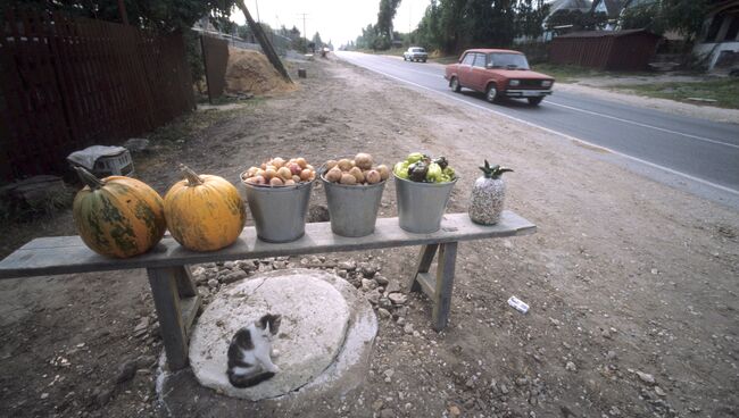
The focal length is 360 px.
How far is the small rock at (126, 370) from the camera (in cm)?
225.9
